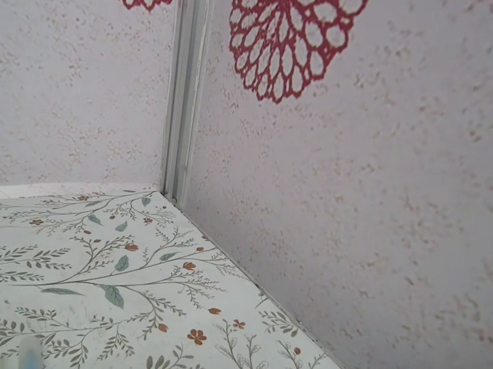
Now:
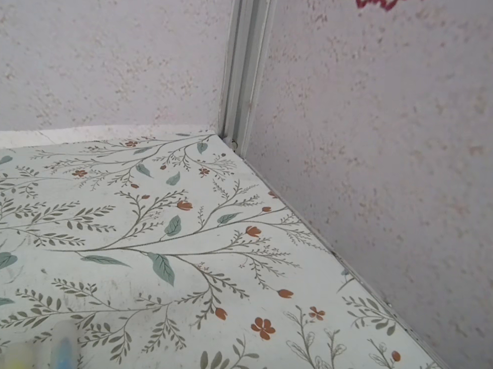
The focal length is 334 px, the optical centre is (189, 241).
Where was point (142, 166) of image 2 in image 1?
[93, 216]
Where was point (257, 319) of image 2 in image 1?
[192, 330]
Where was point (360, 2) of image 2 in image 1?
[259, 96]
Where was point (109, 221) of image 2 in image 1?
[65, 260]
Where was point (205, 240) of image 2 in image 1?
[149, 274]
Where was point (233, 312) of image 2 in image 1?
[172, 326]
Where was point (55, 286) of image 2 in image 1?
[19, 313]
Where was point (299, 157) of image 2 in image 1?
[226, 209]
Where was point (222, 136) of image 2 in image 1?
[163, 192]
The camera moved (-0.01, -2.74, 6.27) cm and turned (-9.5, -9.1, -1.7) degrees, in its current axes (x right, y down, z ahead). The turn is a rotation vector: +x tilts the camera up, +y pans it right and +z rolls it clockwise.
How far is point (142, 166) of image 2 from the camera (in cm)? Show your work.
In image 1: (93, 216)
Lens distortion: small
Corrected for the turn = (93, 216) rotated by (9.5, 9.1, 1.7) degrees = (148, 159)
Parallax in y = 159 - 166 = -7 px, too small to triangulate
Estimated depth ≈ 40.0 cm
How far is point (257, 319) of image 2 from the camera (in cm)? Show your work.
In image 1: (192, 330)
Lens distortion: small, but non-square pixels can throw off triangulation
Estimated depth ≈ 24.3 cm
